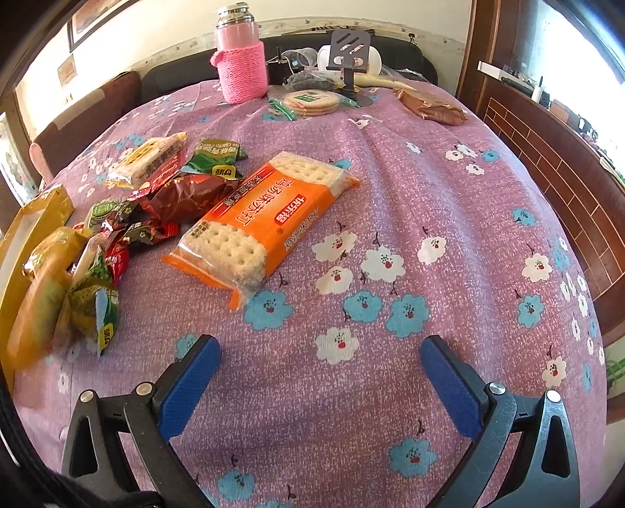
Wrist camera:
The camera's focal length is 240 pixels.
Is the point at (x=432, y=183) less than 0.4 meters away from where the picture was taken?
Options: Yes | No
Yes
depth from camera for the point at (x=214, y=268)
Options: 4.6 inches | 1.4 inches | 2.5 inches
4.6 inches
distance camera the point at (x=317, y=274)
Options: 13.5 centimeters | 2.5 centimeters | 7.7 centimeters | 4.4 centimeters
13.5 centimeters
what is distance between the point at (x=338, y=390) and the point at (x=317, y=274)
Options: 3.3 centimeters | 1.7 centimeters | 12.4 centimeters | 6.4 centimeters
6.4 centimeters
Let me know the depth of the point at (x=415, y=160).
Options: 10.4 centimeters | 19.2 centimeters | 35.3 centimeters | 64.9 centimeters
19.2 centimeters
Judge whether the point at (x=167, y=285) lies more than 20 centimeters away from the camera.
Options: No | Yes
No
